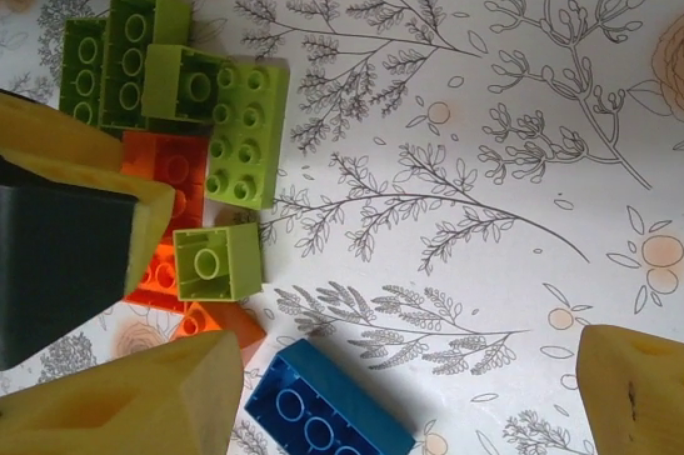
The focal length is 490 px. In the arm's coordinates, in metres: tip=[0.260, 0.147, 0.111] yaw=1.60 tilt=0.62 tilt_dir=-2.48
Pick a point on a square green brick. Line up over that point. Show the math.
Square green brick: pixel (218, 259)
Spot straight below the gripper: (507, 269)
Error right in the image ≈ -0.119 m
Error up in the image ≈ 0.001 m
Image right, in the arm's axes = (cos(yaw), sin(yaw)) = (cos(1.60), sin(1.60)) = (-0.029, 1.000)
Image up, in the arm's axes = (-sin(yaw), cos(yaw)) = (-1.000, -0.029)
Move = error right × image right + error up × image up = -0.119 × (-0.029, 1.000) + 0.001 × (-1.000, -0.029) = (0.002, -0.119) m
Target = tip + move = (0.260, 0.147) + (0.002, -0.119) = (0.262, 0.028) m
Distance to move = √(0.002² + (-0.119)²) = 0.119 m
Lined up already (within 0.02 m)? 0.119 ≥ 0.02, so no
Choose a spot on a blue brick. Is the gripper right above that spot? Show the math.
Blue brick: pixel (315, 411)
Spot straight below the gripper: (507, 269)
Error right in the image ≈ -0.074 m
Error up in the image ≈ -0.057 m
Image right, in the arm's axes = (cos(yaw), sin(yaw)) = (cos(1.60), sin(1.60)) = (-0.029, 1.000)
Image up, in the arm's axes = (-sin(yaw), cos(yaw)) = (-1.000, -0.029)
Move = error right × image right + error up × image up = -0.074 × (-0.029, 1.000) + (-0.057) × (-1.000, -0.029) = (0.059, -0.072) m
Target = tip + move = (0.260, 0.147) + (0.059, -0.072) = (0.319, 0.075) m
Distance to move = √(0.059² + (-0.072)²) = 0.093 m
Lined up (within 0.02 m)? 0.093 ≥ 0.02, so no
